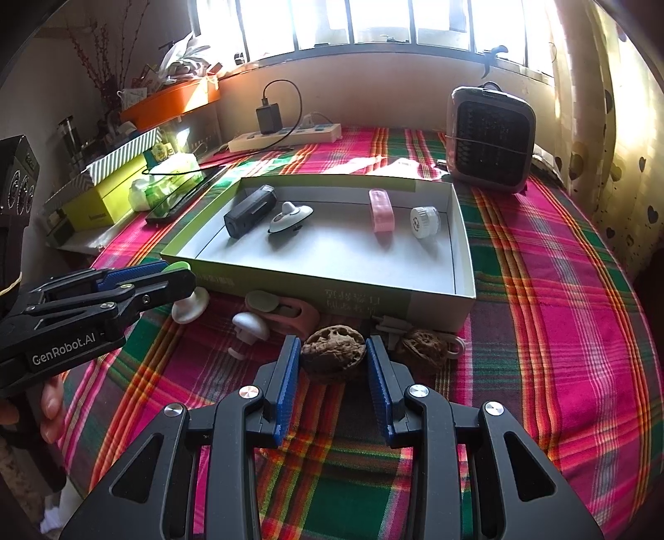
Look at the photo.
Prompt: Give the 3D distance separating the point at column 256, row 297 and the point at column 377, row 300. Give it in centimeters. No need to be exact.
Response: About 8 cm.

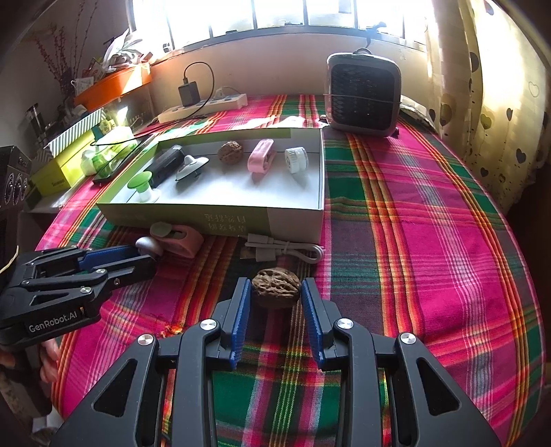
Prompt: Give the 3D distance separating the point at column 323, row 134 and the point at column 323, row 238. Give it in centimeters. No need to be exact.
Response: About 21 cm.

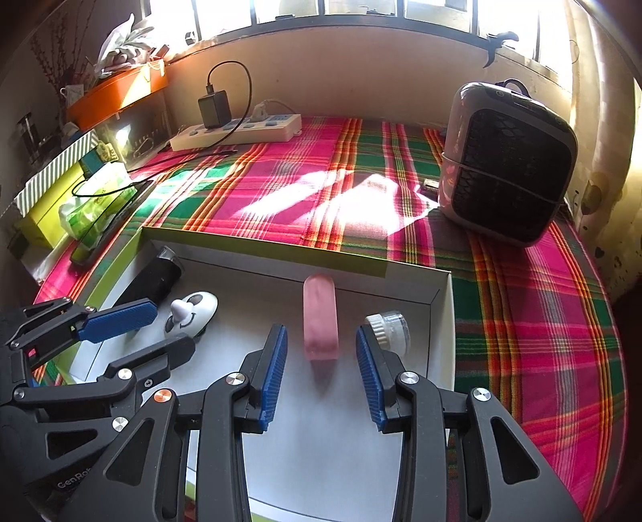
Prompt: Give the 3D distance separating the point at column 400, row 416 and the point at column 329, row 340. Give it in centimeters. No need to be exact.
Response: About 6 cm.

